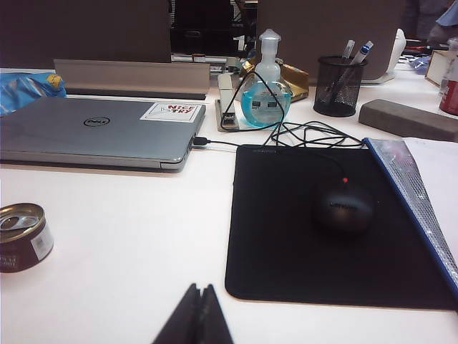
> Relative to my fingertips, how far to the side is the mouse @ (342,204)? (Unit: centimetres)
For the mouse @ (342,204): 11.5 cm right.
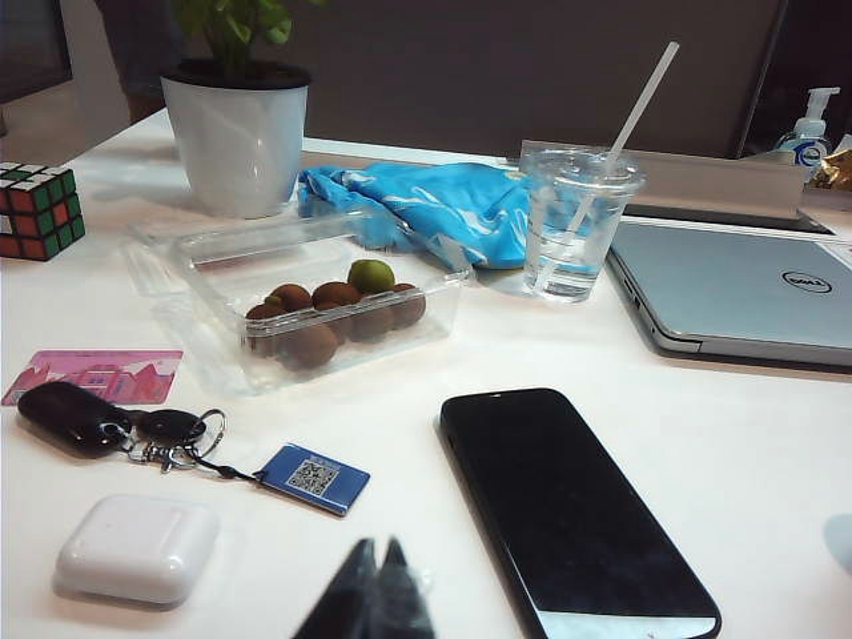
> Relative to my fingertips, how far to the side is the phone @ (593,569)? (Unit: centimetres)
For the phone @ (593,569): 7.6 cm right.
